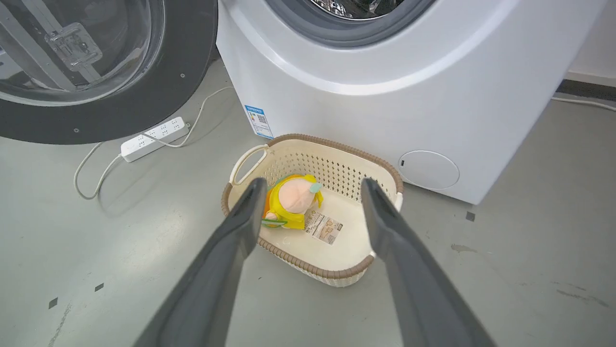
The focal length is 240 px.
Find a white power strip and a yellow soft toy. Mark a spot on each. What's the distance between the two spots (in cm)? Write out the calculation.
White power strip: at (140, 146), depth ≈ 82.7 cm
Yellow soft toy: at (294, 193), depth ≈ 43.2 cm
Offset in the image plane ≈ 58.0 cm
Depth offset = 82.7 - 43.2 = 39.5 cm
Distance = √(offset in the image plane² + depth offset²) = √(58.0² + 39.5²) = 70.2 cm
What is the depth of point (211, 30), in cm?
43.2
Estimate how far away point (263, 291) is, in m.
0.467
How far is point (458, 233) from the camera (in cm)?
47.7
